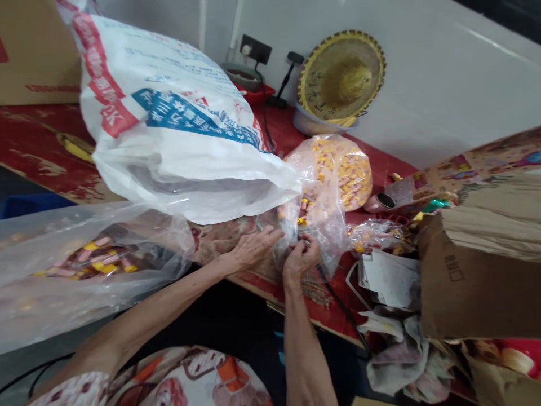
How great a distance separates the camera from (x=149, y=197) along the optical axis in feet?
1.11

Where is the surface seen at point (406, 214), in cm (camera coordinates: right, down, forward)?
(51.6, 6.0, 71.2)

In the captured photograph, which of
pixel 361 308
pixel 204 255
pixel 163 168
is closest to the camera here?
pixel 163 168

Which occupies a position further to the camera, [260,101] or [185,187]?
[260,101]

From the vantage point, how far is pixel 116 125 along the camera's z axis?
1.024 feet

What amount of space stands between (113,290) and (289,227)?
0.42 metres

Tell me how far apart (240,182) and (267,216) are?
0.552ft

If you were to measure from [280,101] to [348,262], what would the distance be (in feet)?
3.75

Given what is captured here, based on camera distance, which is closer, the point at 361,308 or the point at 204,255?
the point at 204,255

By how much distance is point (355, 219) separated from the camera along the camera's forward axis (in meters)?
0.67

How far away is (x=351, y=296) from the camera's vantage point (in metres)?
0.46

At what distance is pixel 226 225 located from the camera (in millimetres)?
460

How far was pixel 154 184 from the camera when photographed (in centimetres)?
40.8

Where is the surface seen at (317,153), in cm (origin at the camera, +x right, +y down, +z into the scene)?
(17.3, -24.3, 67.2)

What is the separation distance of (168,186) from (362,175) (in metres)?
0.64

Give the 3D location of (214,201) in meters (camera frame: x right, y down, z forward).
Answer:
(-0.156, -0.004, 0.475)

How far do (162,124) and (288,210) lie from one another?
1.307 feet

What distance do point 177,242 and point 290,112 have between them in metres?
1.07

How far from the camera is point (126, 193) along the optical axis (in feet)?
1.14

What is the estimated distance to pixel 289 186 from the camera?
0.49m

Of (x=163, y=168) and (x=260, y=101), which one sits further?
(x=260, y=101)

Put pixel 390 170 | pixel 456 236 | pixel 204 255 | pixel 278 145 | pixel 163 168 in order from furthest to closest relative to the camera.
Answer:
pixel 390 170, pixel 278 145, pixel 204 255, pixel 163 168, pixel 456 236

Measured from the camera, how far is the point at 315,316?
0.41 meters
